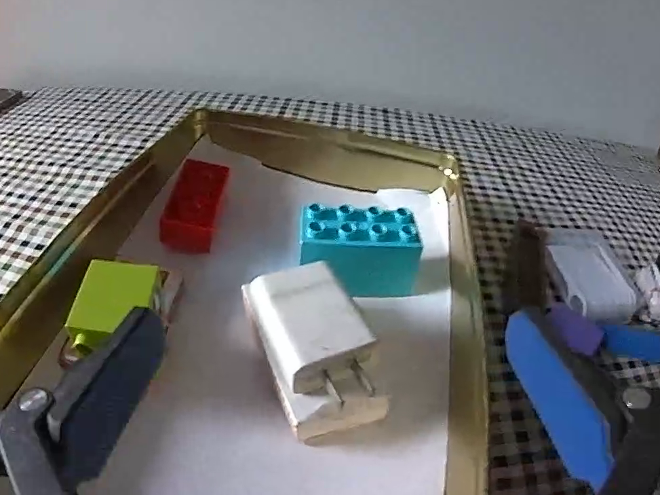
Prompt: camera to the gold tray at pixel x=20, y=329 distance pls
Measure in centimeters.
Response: 13.5 centimeters from the camera.

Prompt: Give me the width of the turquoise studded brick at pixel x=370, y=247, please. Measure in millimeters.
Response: I'd say 60 millimeters.

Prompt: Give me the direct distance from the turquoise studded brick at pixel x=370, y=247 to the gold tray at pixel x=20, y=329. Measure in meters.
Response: Around 0.172 meters.

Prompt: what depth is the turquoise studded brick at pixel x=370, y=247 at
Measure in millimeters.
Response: The depth is 203 millimeters.

